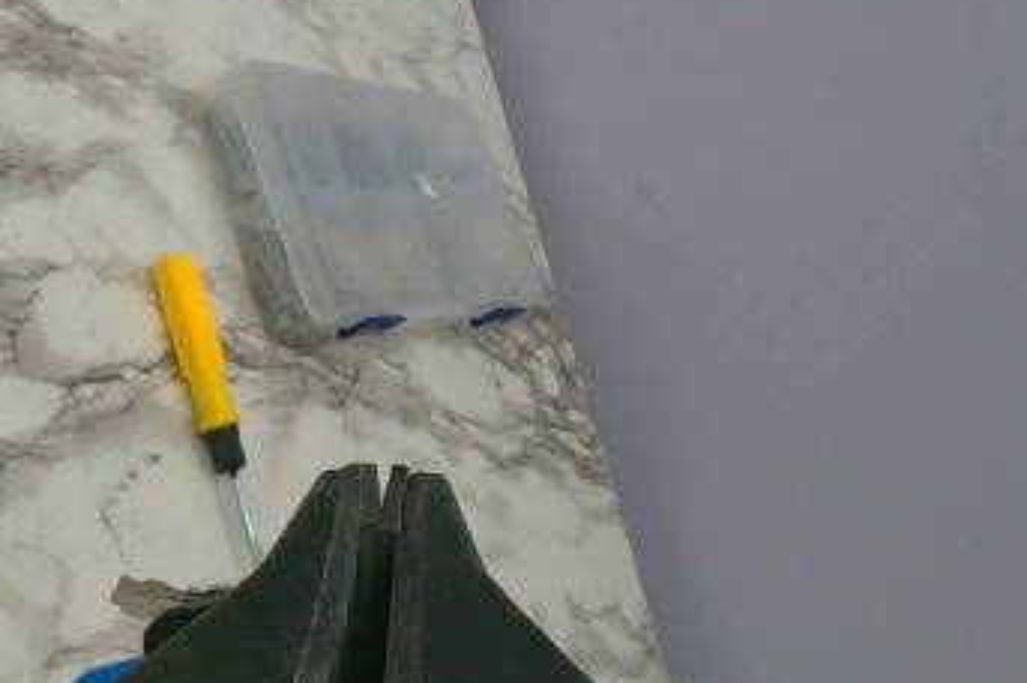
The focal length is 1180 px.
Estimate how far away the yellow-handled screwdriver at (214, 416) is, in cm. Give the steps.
Real span ≈ 12.2 cm
Edges: (174, 254), (242, 527)
Apparent span = √((242 - 174)² + (527 - 254)²) = 281 px
Depth = focal length × real span / apparent span = 1180 × 12.2 / 281 = 51.2 cm
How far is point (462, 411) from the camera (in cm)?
66.7
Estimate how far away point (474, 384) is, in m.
0.685
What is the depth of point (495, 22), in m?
0.905
